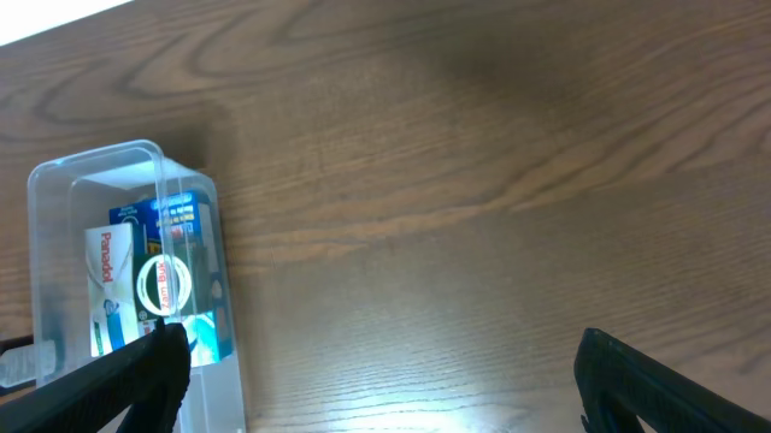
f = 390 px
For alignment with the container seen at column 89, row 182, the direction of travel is left.
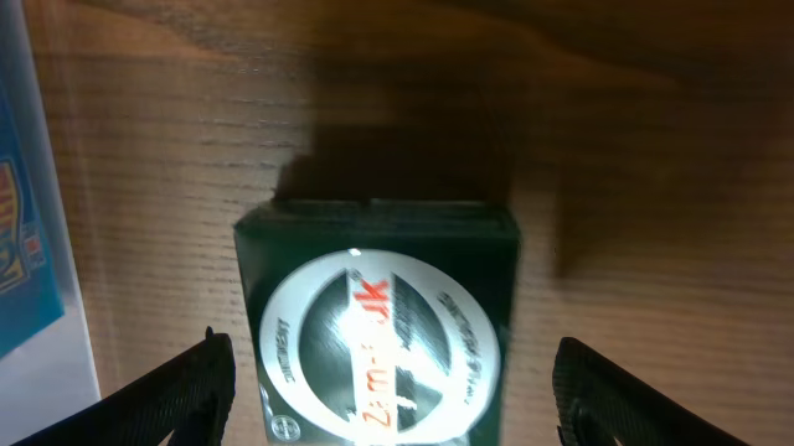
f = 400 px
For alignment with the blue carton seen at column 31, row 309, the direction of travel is left.
